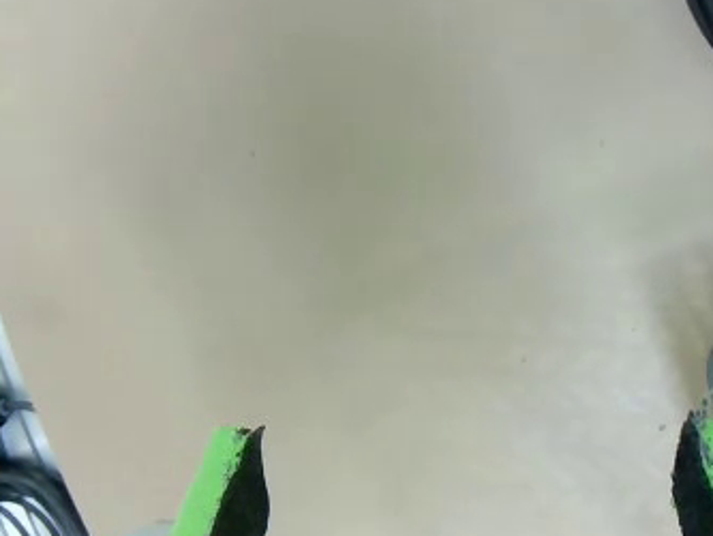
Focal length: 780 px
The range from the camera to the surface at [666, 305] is 32.1 cm.
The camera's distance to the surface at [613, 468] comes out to 32.7 cm.
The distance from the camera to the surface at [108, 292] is 35.3 cm.
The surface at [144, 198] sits 34.8 cm from the camera.
